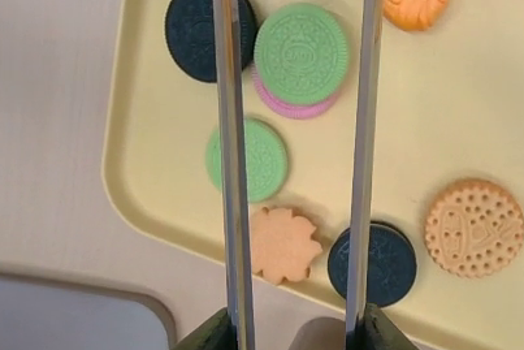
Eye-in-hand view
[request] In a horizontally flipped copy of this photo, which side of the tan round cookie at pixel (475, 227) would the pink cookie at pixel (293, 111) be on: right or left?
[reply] right
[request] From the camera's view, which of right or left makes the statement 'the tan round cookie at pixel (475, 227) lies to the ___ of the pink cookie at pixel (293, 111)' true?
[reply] right
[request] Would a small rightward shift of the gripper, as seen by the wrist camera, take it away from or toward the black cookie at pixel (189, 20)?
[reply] away from
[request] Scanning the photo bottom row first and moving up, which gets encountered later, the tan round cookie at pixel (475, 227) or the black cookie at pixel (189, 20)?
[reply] the black cookie
